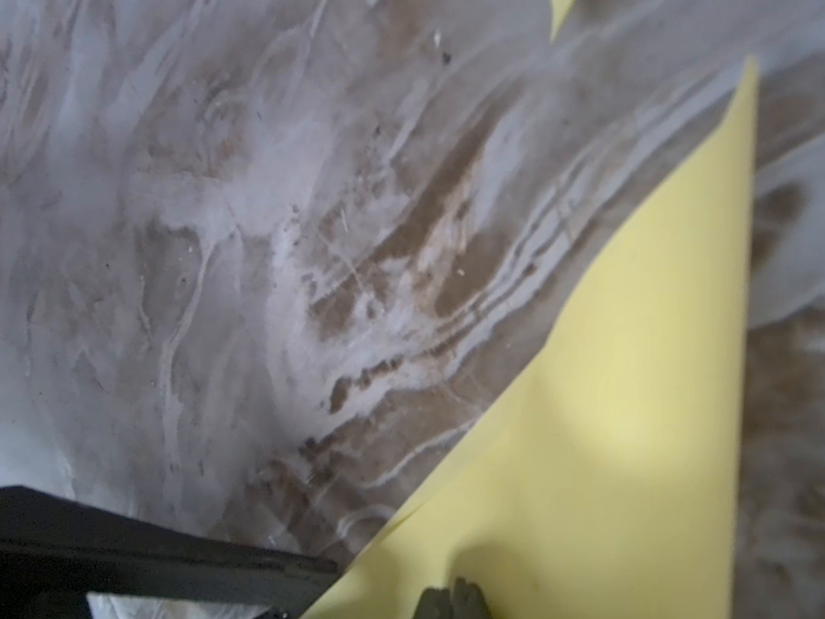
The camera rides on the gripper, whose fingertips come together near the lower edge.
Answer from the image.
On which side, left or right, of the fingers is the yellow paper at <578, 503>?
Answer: I'd say right.
